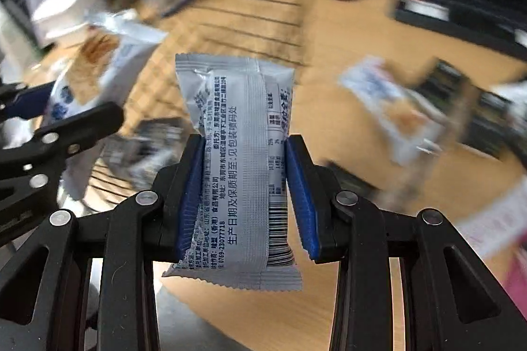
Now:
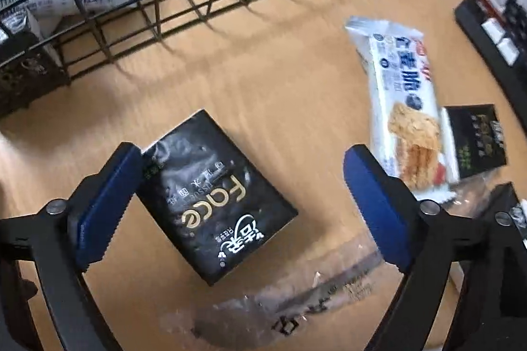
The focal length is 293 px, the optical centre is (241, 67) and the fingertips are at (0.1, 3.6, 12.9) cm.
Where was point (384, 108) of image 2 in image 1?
[380, 112]
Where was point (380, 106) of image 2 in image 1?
[377, 112]
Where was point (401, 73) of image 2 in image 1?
[380, 91]
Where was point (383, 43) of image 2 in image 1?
[363, 84]
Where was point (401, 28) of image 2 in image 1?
[366, 67]
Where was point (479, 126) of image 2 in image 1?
[434, 78]
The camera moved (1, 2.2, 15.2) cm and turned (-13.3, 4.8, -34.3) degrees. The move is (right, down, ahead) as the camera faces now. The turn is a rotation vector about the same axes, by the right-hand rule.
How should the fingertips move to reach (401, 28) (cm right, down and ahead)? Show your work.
Match in image 1: (366, 67)
Lens distortion: too large to triangulate
Depth by eye ≈ 16.0 cm
Right of the camera ≈ 9.9 cm
Down from the camera ≈ -2.4 cm
From the fingertips = (right, down, depth) − fingertips = (9.9, -2.4, 16.0) − (0.1, 3.6, 12.9) = (9.8, -6.0, 3.1) cm
Is that point where the fingertips would close? no
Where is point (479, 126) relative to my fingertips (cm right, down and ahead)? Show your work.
Match in image 1: (434, 78)
Lens distortion: too large to triangulate
Depth by eye ≈ 13.8 cm
Right of the camera ≈ 15.3 cm
Down from the camera ≈ 3.8 cm
From the fingertips = (right, down, depth) − fingertips = (15.3, 3.8, 13.8) − (0.1, 3.6, 12.9) = (15.2, 0.2, 0.9) cm
Is that point where the fingertips would close? no
